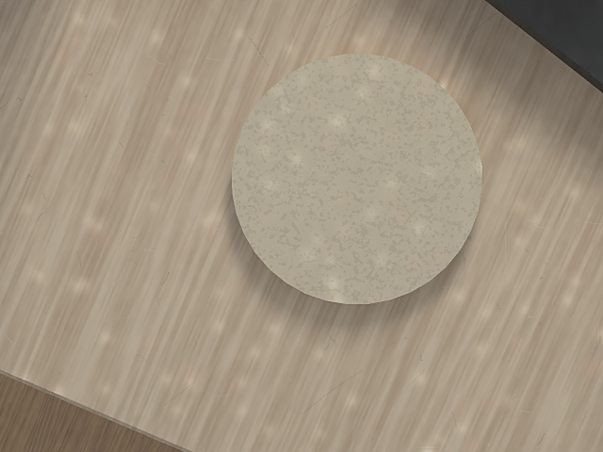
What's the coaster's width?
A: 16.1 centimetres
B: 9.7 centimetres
B
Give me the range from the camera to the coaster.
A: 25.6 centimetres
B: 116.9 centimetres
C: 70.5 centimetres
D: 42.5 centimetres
D
